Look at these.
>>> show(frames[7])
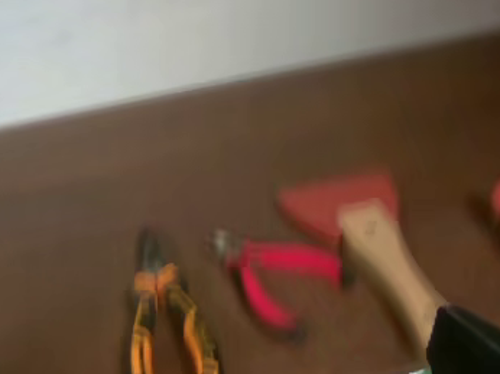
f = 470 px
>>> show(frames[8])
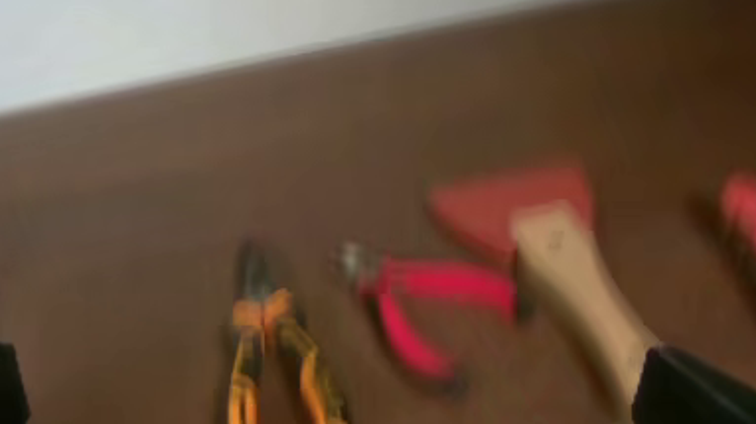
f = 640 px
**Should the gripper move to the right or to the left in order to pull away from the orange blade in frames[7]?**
left

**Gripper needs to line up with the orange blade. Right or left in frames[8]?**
right

